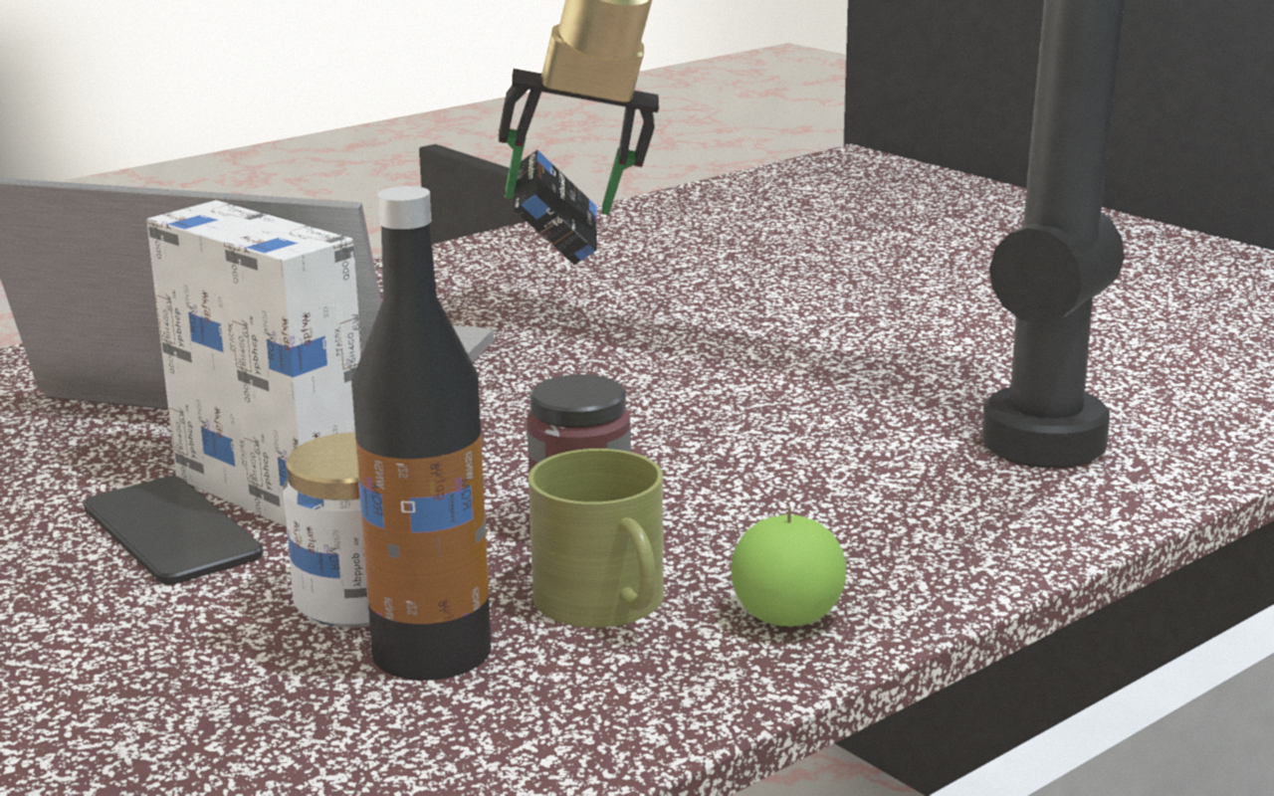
Q1. From the camera's point of view, is the bottle at [420, 465] or pixel [212, 266] farther away?
A1. pixel [212, 266]

Q2. Depth comparison between the box at [555, 208] and pixel [1002, 282]: which is farther?
A2. box at [555, 208]

Q3. depth of the phone at [172, 529]
(in metres) Just the number.
A3. 1.3

Q4. Quick one: depth of the mug at [596, 540] in metres? Just the number.
A4. 1.2

Q5. So how far away from us is pixel [801, 250] in this picture in metres? Just the number.
A5. 2.0

Q6. Find the distance between pixel [1085, 144] and the camera. (in metres) Just the number.
A6. 1.4

